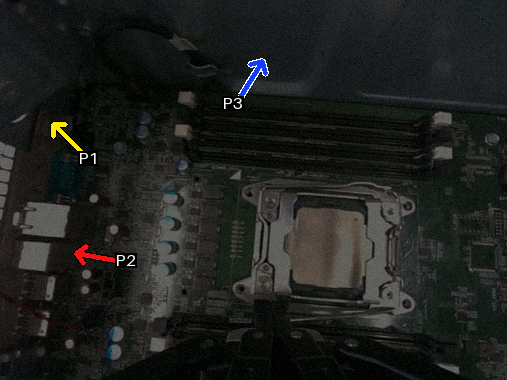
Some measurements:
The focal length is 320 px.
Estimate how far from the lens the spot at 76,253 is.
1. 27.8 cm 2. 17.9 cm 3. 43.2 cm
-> 2.
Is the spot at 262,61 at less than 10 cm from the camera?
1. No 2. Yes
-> 1.
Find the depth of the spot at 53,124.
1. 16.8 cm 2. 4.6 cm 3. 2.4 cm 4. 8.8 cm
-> 1.
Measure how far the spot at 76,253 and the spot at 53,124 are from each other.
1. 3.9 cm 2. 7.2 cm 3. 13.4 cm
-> 2.
